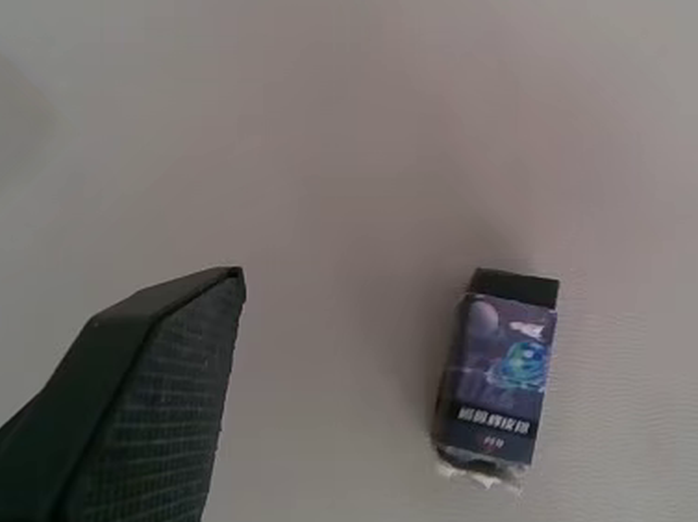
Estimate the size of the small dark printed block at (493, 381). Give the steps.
True span ≈ 3.8 cm
Opposite edges: (478, 471), (511, 275)
Span in pixels = sqrt((511 - 478)^2 + (471 - 275)^2) = 199 px
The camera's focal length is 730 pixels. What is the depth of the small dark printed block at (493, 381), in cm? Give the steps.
Depth = focal length * true span / span in pixels = 730 * 3.8 / 199 = 13.9 cm
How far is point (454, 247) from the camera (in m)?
0.15
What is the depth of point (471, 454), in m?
0.13
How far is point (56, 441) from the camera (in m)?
0.06
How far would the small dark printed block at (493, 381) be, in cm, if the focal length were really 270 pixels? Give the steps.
Depth = focal length * true span / span in pixels = 270 * 3.8 / 199 = 5.2 cm
